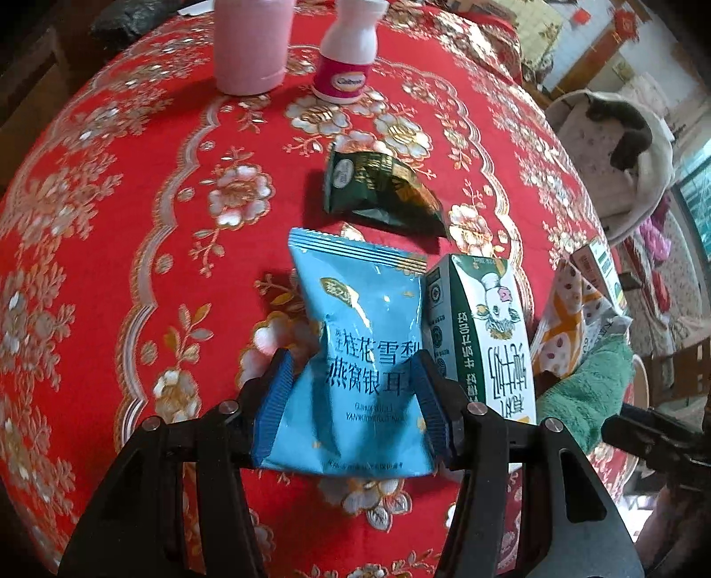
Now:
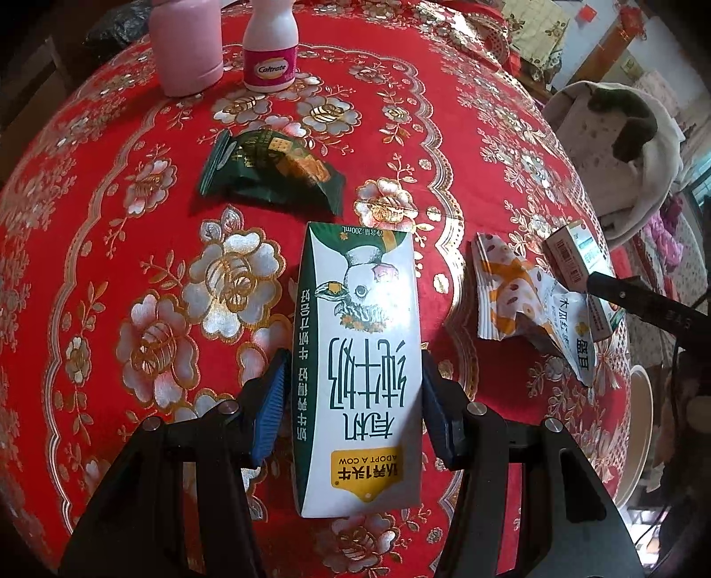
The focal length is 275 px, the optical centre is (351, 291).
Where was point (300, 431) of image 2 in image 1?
hidden
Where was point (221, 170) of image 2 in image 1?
[342, 189]
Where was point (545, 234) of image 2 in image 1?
[571, 249]
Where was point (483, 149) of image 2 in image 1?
[521, 173]
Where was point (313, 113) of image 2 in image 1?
[391, 133]
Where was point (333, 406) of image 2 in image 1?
[495, 396]
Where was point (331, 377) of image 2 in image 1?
[492, 376]
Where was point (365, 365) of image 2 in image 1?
[506, 364]
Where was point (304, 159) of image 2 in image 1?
[421, 188]
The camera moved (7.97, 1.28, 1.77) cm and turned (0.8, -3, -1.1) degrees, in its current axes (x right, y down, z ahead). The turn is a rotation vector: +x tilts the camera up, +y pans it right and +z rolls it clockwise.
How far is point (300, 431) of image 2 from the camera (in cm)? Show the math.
Match in image 1: hidden, so can't triangulate
Estimated depth ≈ 8.6 cm
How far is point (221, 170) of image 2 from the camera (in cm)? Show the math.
Match in image 1: (342, 189)
Lens distortion: too large to triangulate
Estimated depth ≈ 13.4 cm
